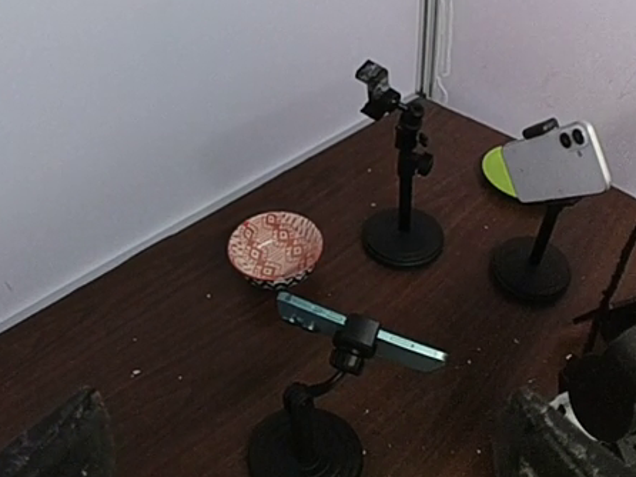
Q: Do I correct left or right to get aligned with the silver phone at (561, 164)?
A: Right
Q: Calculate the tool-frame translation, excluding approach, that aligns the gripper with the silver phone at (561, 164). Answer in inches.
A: 9.9 inches to the right / 3.2 inches down
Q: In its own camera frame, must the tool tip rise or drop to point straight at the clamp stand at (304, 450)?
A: Down
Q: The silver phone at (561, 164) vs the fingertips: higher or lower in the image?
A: Higher
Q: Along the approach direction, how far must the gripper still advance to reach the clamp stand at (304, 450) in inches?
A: Approximately 7.3 inches
